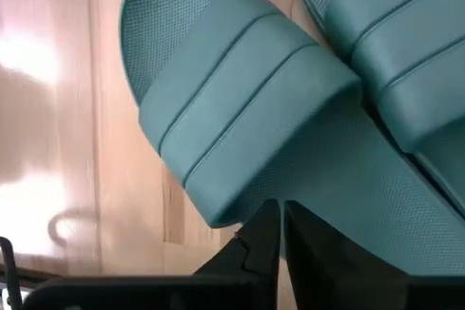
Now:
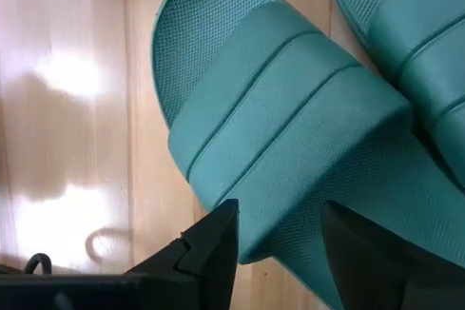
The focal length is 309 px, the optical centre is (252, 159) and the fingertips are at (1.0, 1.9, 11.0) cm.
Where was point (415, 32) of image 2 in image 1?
[364, 17]
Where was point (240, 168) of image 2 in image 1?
[209, 139]
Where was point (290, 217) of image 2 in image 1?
[254, 184]
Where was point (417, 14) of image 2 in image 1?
[367, 1]
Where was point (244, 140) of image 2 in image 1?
[213, 113]
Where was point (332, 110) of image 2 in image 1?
[293, 84]
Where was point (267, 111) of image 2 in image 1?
[235, 85]
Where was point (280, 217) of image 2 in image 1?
[245, 184]
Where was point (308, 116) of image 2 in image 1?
[272, 90]
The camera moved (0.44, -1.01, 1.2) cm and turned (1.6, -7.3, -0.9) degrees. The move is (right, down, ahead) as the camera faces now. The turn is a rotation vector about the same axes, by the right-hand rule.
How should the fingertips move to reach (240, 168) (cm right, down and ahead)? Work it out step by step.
Same point in image 1: (209, 139)
Lens distortion: small
Without the rotation = (209, 139) rotated by (-1.6, 7.3, 0.9) degrees = (249, 147)
Parallax in y = 147 - 168 = -21 px
Pixels from centre = 147 - 159 = -12 px
Depth = (focal length * move down - pixels from centre * move ahead) / parallax = (309 * (-1.01) - (-12) * 1.2) / (-21) = (-312.09 - (-14.4)) / (-21) = -297.69 / (-21) = 14.2 cm
Right of the camera = (x - centre x) * depth / focal length = (240 - 252) * 14.2 / 309 = -0.6 cm
Down from the camera = (y - centre y) * depth / focal length = (168 - 159) * 14.2 / 309 = 0.4 cm
From the fingertips = (right, down, depth) - fingertips = (-0.6, 0.4, 14.2) - (1.0, 1.9, 11.0) = (-1.6, -1.5, 3.2) cm
Between the fingers? no
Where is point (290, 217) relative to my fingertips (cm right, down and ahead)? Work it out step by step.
Same point in image 1: (254, 184)
Lens distortion: small
Without the rotation = (254, 184) rotated by (-1.6, 7.3, 0.9) degrees = (293, 193)
Parallax in y = 193 - 217 = -24 px
Pixels from centre = 193 - 159 = 34 px
Depth = (focal length * move down - pixels from centre * move ahead) / parallax = (309 * (-1.01) - 34 * 1.2) / (-24) = (-312.09 - 40.8) / (-24) = -352.89 / (-24) = 14.7 cm
Right of the camera = (x - centre x) * depth / focal length = (290 - 252) * 14.7 / 309 = 1.8 cm
Down from the camera = (y - centre y) * depth / focal length = (217 - 159) * 14.7 / 309 = 2.8 cm
From the fingertips = (right, down, depth) - fingertips = (1.8, 2.8, 14.7) - (1.0, 1.9, 11.0) = (0.8, 0.9, 3.7) cm
Between the fingers? no
